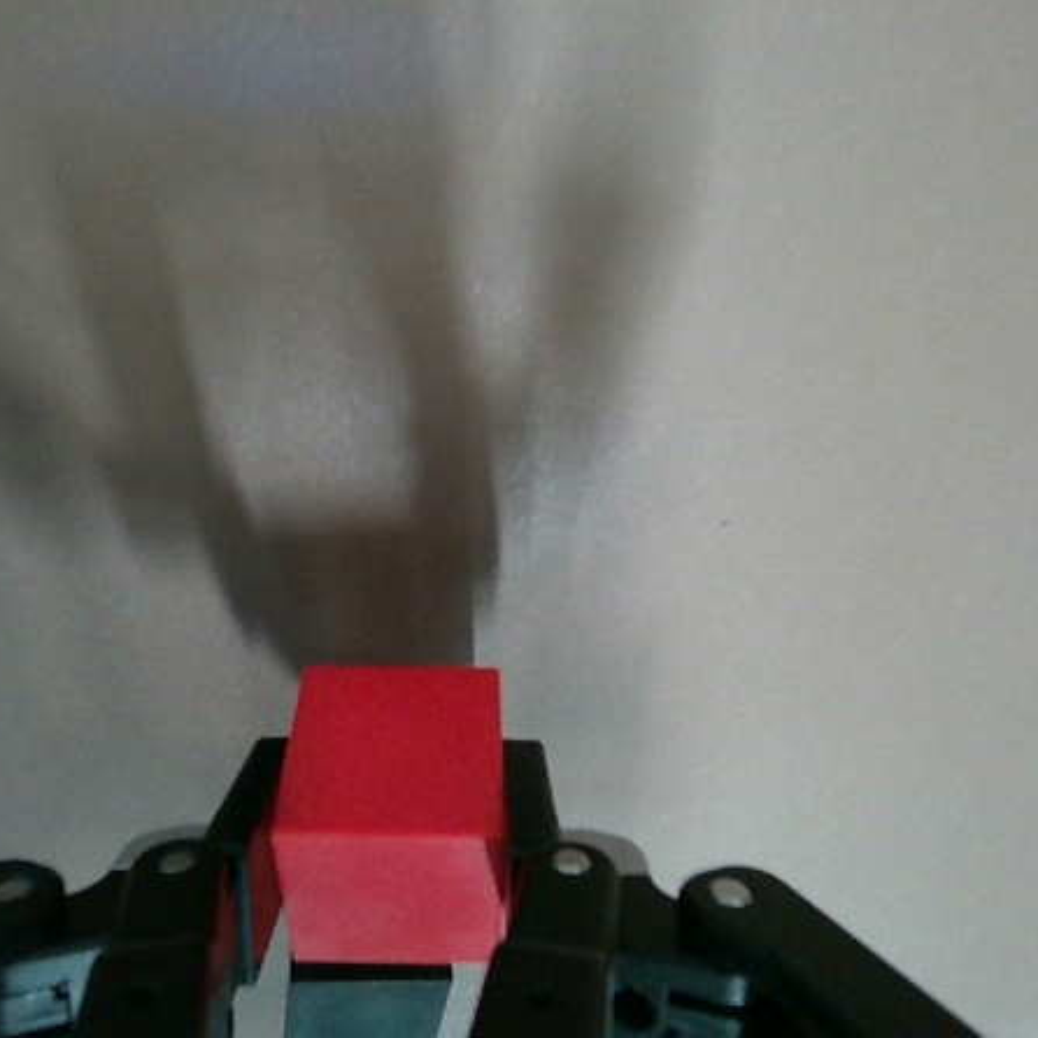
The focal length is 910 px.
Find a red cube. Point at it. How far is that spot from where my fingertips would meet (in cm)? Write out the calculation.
Where the fingertips would meet: at (397, 830), depth ≈ 16.4 cm
Red cube: at (392, 822), depth ≈ 13.1 cm
Forward = object depth − fingertip depth = 13.1 − 16.4 = -3.3 cm
Right of the fingertips ≈ 0.1 cm
Down from the fingertips ≈ -1.4 cm
Straight-line distance = √(forward² + right² + down²) = √((-3.3)² + 0.1² + (-1.4)²) = 3.6 cm
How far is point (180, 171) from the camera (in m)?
0.130
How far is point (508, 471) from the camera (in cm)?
16.0
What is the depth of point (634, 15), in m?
0.124
